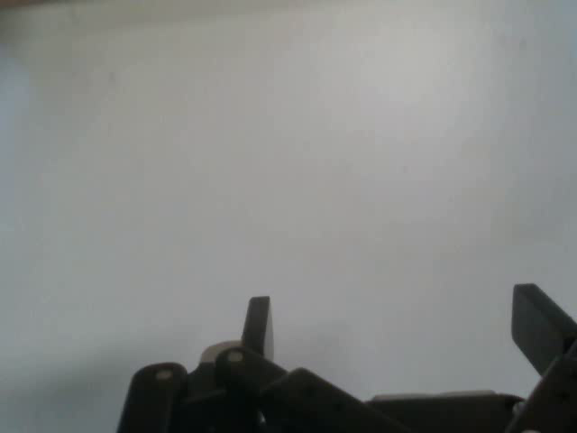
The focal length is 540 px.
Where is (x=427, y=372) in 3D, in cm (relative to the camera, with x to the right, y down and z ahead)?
(8.3, 9.4, 33.0)

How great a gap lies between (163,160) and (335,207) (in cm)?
10.7

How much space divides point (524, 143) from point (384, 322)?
0.14 m

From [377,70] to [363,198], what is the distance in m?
0.08

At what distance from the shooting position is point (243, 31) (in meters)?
0.33

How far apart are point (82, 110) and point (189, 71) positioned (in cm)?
6.6

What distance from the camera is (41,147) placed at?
12.49 inches

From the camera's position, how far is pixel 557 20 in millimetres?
347

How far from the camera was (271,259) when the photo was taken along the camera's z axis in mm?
325

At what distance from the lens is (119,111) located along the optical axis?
12.68 inches

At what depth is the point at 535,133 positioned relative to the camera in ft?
1.12

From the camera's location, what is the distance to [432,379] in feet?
1.08

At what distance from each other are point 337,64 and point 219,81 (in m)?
0.07

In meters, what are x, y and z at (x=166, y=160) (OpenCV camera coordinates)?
(-0.073, -0.033, 0.323)

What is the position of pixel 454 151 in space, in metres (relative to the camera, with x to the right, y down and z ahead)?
(0.102, -0.040, 0.338)

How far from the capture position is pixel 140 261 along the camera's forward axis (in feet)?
1.05

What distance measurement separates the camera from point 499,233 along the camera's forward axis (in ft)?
1.11

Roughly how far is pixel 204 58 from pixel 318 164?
93 mm
